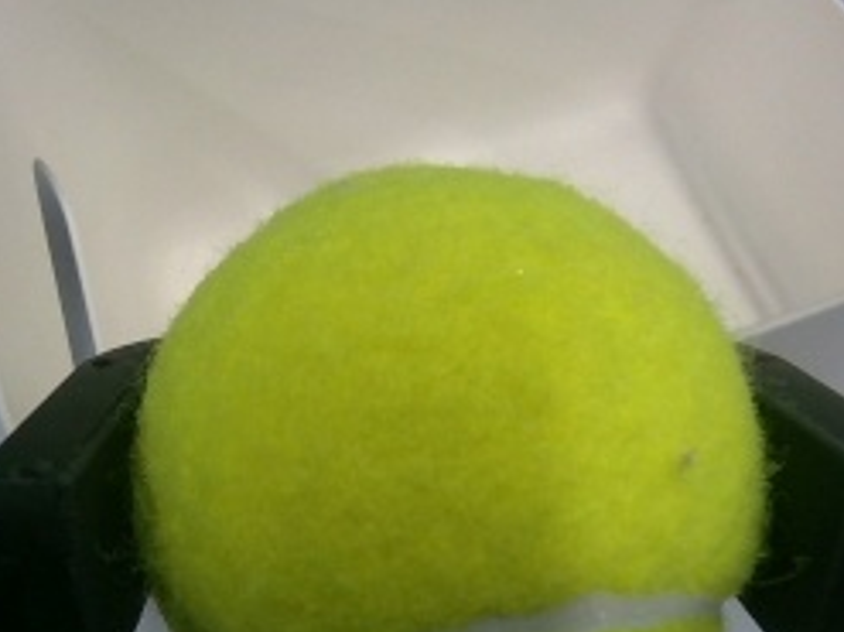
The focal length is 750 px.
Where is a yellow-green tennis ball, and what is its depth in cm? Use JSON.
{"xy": [449, 479], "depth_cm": 6.3}
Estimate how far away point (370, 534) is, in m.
0.06
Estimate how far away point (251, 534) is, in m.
0.07
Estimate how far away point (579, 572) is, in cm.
6.4
